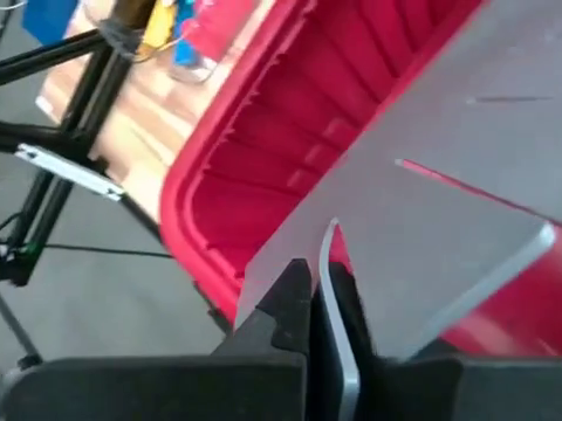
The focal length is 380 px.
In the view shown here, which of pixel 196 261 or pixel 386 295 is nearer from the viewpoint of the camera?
pixel 386 295

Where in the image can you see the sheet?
(484, 152)

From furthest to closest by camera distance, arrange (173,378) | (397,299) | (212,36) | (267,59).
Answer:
1. (212,36)
2. (267,59)
3. (397,299)
4. (173,378)

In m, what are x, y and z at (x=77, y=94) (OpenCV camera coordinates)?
(-0.338, -0.194, 0.627)

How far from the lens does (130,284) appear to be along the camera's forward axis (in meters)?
1.653

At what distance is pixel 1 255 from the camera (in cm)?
66.3

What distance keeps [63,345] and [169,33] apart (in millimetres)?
1792

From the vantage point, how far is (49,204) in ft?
2.188

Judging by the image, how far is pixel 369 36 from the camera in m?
0.331

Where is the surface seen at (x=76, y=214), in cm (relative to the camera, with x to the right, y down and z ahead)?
(-97.0, 1.9, 179.1)

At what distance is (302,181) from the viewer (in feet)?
1.276

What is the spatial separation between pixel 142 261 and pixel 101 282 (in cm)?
27.3

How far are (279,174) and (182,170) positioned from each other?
0.101 meters

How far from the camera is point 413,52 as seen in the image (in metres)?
0.389

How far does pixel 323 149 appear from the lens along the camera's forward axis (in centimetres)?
38.2

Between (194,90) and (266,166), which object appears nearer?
(266,166)

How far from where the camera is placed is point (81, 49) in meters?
0.538

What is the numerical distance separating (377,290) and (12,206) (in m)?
2.493
